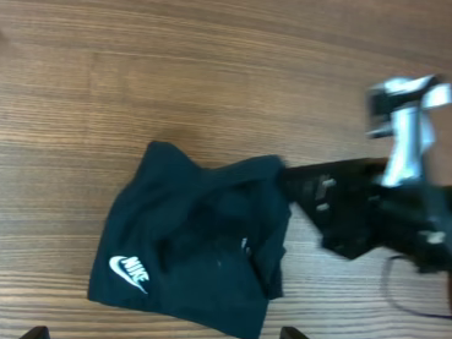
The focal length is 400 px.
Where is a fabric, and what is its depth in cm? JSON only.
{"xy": [190, 250], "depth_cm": 38.9}
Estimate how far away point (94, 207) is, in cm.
38.9
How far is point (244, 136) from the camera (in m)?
0.43
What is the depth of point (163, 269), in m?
0.38
